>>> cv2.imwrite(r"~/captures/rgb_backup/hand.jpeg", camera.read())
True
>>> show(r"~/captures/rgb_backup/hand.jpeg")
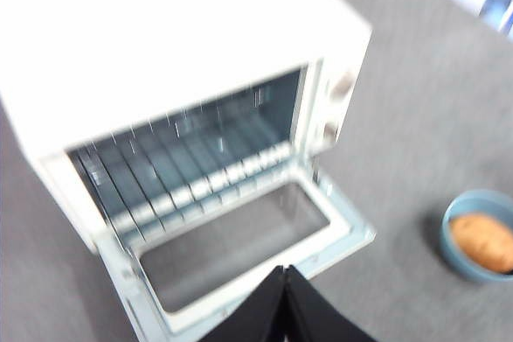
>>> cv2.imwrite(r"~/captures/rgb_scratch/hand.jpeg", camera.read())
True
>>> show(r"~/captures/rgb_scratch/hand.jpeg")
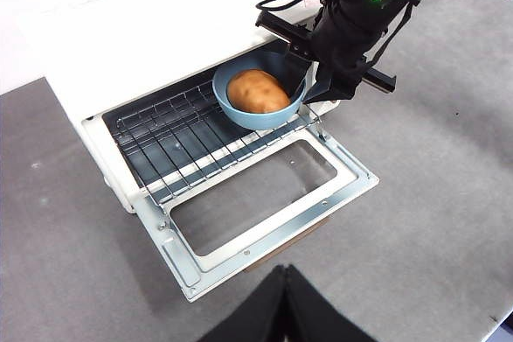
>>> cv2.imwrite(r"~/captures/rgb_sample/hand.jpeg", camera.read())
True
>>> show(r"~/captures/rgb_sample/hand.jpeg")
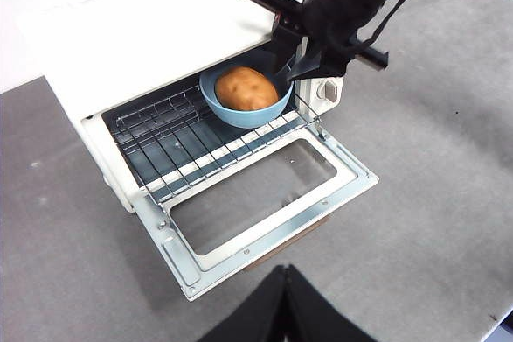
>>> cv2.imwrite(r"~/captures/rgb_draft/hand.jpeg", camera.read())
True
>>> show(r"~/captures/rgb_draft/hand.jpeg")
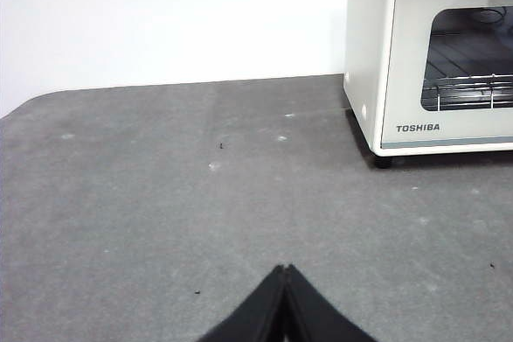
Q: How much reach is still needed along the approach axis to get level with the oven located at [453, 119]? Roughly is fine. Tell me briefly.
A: About 276 millimetres along the axis.
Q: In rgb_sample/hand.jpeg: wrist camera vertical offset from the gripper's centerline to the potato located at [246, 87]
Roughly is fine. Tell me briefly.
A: 25 millimetres up.
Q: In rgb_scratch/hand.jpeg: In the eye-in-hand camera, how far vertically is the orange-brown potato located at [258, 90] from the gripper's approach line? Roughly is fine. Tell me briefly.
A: Should be 22 millimetres up.
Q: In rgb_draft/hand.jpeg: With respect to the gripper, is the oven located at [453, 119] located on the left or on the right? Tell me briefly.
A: Right.
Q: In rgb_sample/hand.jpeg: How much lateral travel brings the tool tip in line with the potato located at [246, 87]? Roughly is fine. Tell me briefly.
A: Around 51 millimetres left.
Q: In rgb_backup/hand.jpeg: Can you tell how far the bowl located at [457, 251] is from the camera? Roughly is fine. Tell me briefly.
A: Somewhere near 495 millimetres.
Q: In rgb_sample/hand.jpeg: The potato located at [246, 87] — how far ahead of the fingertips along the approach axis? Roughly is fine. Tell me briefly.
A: 428 millimetres or so.
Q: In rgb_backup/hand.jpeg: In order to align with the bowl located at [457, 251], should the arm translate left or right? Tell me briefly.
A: Right for the bowl located at [457, 251].
